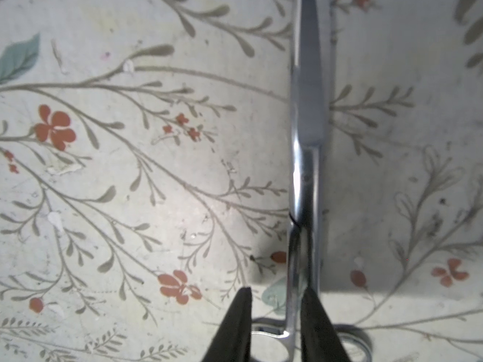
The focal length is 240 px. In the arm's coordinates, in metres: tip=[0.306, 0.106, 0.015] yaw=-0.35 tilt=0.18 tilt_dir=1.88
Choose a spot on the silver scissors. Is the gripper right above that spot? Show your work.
Silver scissors: at (309, 87)
Going straight down, the gripper lands at: (275, 285)
Error right in the picture: about 0.010 m
Error up in the picture: about 0.074 m
Picture right, in the arm's axes = (cos(yaw), sin(yaw)) = (cos(-0.35), sin(-0.35)) = (0.939, -0.343)
Picture up, in the arm's axes = (-sin(yaw), cos(yaw)) = (0.343, 0.939)
Move = error right * picture right + error up * picture up = 0.010 * (0.939, -0.343) + 0.074 * (0.343, 0.939) = (0.035, 0.066) m
Goal = tip + move = (0.306, 0.106) + (0.035, 0.066) = (0.341, 0.172) m
Length of the move = sqrt(0.035^2 + 0.066^2) = 0.075 m
Lined up (within 0.02 m)? 0.075 >= 0.02, so no
